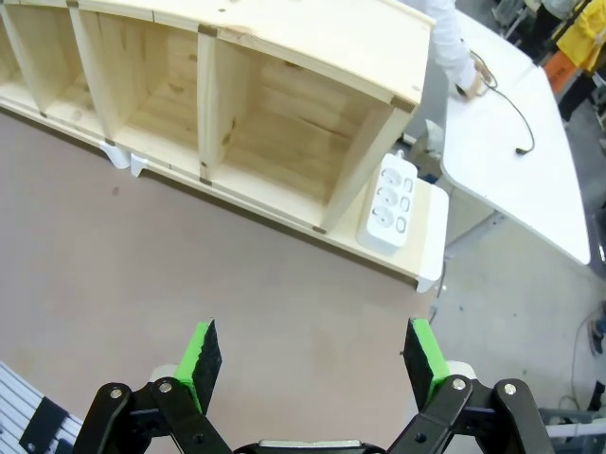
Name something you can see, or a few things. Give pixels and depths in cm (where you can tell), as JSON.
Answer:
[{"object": "strip", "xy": [387, 203], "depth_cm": 53.8}, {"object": "side table", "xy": [511, 203], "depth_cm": 77.0}, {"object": "cable", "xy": [520, 151]}]

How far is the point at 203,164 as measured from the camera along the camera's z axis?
0.471 metres

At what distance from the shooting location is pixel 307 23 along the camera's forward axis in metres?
0.292

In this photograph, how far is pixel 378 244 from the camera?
0.520 meters

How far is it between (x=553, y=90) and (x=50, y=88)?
3.709m

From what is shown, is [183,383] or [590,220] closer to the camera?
[183,383]

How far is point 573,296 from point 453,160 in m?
2.063

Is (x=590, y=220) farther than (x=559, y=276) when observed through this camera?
Yes

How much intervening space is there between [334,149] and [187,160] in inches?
9.76

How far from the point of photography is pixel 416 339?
0.410 ft

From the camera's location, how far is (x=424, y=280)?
0.550 m

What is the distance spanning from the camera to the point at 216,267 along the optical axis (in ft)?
1.703

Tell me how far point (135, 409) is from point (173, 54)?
0.598m

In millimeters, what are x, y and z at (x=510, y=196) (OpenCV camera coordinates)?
(541, -99, 780)

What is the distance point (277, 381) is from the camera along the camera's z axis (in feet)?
1.540

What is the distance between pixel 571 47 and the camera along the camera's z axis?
6.619 ft

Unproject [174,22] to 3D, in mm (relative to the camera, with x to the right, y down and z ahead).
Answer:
(-125, -205, 271)
